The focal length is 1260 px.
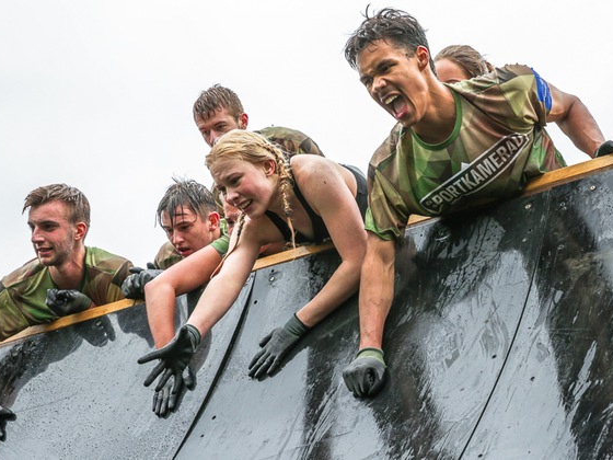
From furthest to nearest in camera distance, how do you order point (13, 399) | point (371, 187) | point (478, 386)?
point (13, 399)
point (371, 187)
point (478, 386)

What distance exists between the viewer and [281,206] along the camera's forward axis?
446 cm

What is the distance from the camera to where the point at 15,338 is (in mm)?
5819

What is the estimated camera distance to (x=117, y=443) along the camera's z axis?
15.3 feet

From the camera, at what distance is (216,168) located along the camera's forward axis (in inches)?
171

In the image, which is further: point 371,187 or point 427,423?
point 371,187

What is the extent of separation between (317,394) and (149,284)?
1.22 m

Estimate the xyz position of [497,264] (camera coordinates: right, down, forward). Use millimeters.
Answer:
(603, 109, 3969)

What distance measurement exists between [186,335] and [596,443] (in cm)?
178

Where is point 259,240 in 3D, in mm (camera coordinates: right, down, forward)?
(-175, 39, 4725)

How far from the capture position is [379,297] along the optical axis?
4076mm

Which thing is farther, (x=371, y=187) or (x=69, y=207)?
(x=69, y=207)

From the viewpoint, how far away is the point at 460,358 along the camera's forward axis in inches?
147

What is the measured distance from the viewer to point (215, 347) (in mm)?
4744

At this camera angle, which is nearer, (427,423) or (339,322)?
(427,423)

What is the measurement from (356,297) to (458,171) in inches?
23.8

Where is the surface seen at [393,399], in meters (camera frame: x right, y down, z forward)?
(0.26, 0.51, 3.78)

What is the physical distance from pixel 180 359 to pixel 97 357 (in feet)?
2.83

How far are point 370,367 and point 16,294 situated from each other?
2.43 meters

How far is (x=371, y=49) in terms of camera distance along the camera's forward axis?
13.3ft

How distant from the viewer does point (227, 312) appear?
4.87 m

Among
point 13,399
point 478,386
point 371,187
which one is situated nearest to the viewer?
point 478,386

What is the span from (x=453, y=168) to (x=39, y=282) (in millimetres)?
2398
